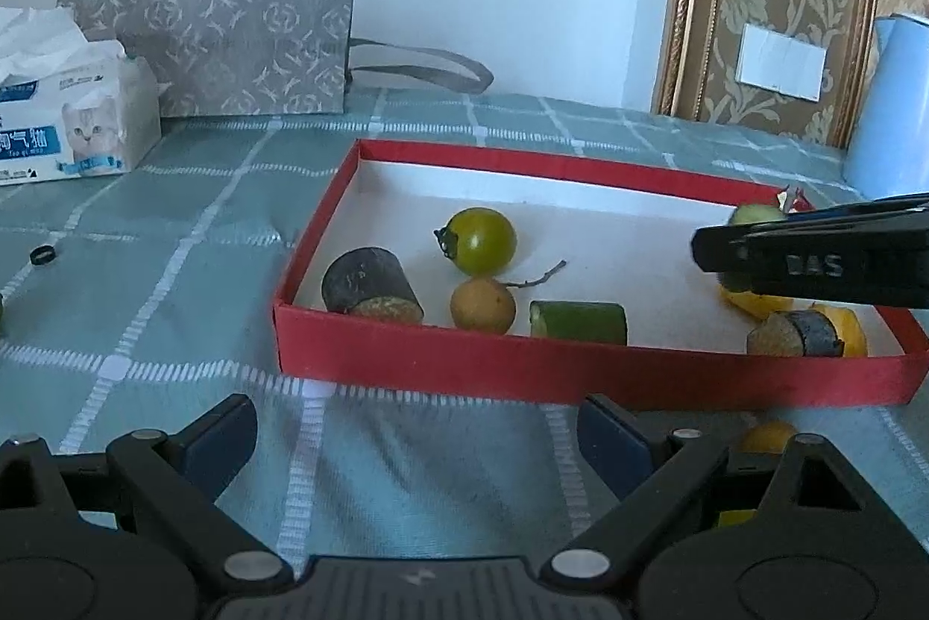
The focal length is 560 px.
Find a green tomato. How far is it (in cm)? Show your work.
Location: (479, 240)
Endpoints: (456, 213), (502, 269)
Size in pixels = √((502 - 456)² + (269 - 213)²) = 72 px
Real size ≈ 3.5 cm
Depth = focal length × real size / size in pixels = 560 × 3.5 / 72 = 27.2 cm
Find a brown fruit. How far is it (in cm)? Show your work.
Location: (483, 304)
Endpoints: (450, 299), (515, 308)
Size in pixels = √((515 - 450)² + (308 - 299)²) = 66 px
Real size ≈ 2.7 cm
Depth = focal length × real size / size in pixels = 560 × 2.7 / 66 = 22.9 cm
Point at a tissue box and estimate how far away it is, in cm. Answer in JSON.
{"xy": [89, 119], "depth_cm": 34.0}
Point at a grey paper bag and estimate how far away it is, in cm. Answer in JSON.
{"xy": [222, 45], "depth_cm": 45.5}
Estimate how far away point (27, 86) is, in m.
0.324
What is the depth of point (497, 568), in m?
0.061
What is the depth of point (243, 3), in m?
0.442
